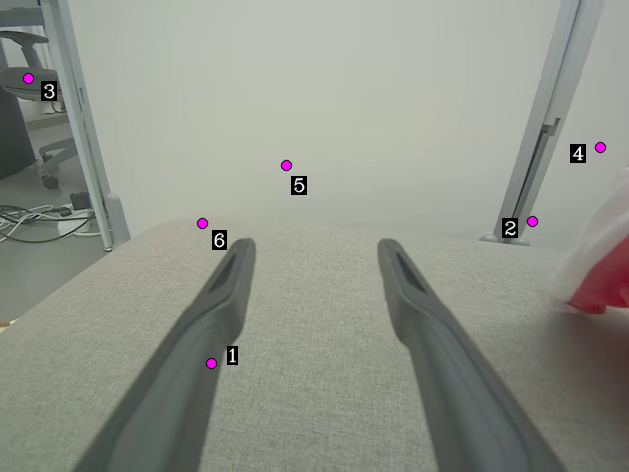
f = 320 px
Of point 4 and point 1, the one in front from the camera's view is point 1.
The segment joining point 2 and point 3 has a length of 86 in.
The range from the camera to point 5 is 29 in.
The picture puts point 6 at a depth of 19 in.
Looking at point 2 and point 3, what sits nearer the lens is point 2.
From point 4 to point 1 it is 32 in.
